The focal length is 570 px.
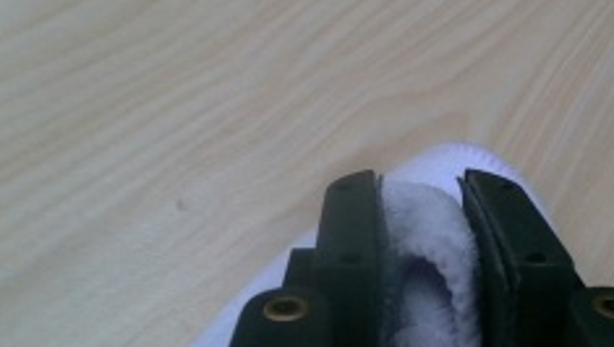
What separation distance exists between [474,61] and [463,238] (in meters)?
0.168

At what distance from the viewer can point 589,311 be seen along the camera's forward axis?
6.7 cm

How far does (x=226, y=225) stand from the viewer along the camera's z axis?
16.7 centimetres

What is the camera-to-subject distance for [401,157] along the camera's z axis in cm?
20.0

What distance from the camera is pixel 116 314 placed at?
14.7 cm

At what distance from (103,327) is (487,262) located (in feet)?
0.331

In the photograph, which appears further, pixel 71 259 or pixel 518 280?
pixel 71 259

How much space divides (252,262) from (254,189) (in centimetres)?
2.4

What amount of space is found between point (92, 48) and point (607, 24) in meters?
0.250

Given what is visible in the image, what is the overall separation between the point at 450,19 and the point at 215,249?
0.504 ft

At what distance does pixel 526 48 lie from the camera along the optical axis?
255 mm

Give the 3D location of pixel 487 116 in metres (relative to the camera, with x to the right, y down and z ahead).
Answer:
(0.073, -0.023, 0.224)

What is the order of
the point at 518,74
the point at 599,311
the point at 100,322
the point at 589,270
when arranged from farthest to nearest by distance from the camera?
the point at 518,74 → the point at 589,270 → the point at 100,322 → the point at 599,311

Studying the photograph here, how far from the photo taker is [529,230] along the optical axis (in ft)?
0.269

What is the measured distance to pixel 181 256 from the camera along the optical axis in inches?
6.26

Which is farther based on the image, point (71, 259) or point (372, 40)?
point (372, 40)

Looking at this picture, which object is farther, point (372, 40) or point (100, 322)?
point (372, 40)

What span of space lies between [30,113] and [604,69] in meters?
0.246

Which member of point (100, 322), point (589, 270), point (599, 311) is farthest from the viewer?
point (589, 270)

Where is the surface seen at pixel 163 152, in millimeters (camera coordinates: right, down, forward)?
(-42, -6, 174)

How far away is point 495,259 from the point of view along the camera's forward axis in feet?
0.265

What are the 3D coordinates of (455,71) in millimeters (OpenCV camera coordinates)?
(62, -43, 233)

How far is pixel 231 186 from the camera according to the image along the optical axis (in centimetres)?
17.5
